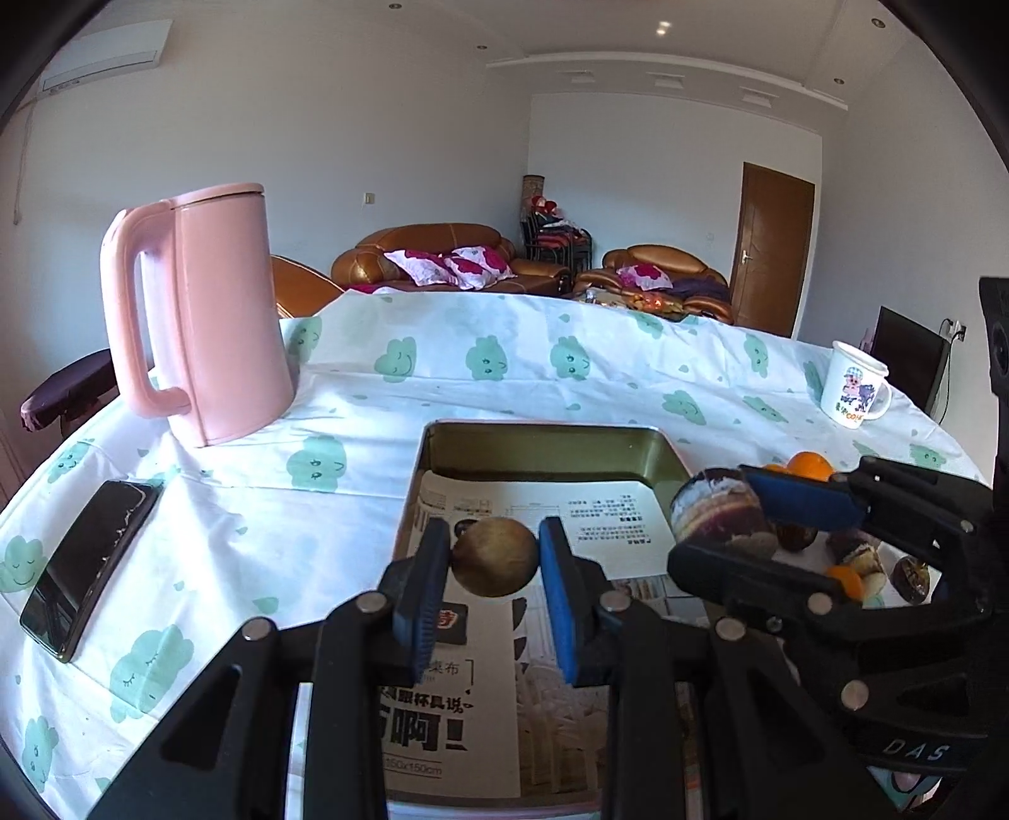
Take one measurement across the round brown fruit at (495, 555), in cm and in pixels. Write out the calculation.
Real size ≈ 2.6 cm
Edges: (495, 516), (495, 598)
Apparent size = 598 - 516 = 82 px
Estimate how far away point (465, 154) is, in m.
3.085
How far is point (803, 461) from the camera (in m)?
0.235
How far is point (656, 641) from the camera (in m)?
0.063
